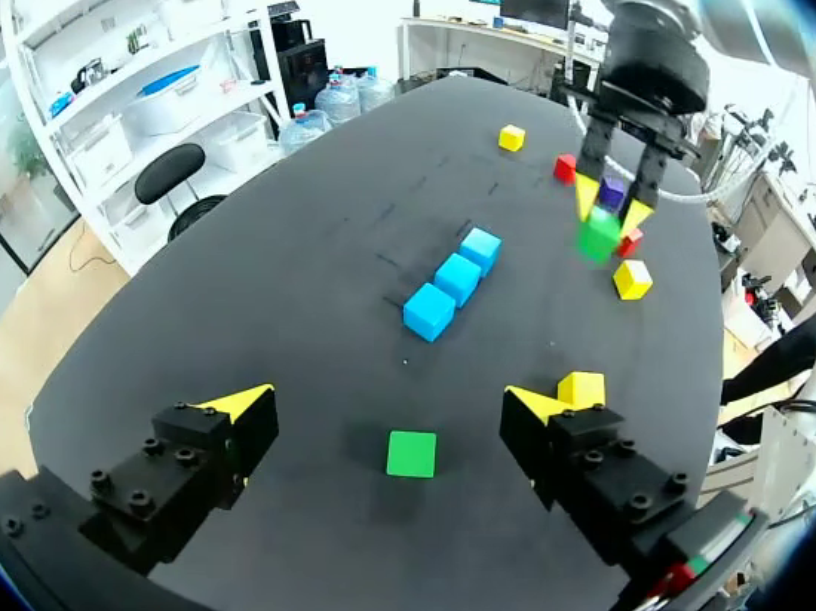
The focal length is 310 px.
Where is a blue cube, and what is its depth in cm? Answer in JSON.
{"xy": [428, 310], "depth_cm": 23.9}
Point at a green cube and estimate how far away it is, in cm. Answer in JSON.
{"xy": [411, 451], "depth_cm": 17.6}
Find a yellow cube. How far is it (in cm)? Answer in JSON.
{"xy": [632, 278], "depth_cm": 24.4}
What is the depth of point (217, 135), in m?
1.41
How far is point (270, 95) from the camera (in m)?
1.52
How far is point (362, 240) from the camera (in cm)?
32.7
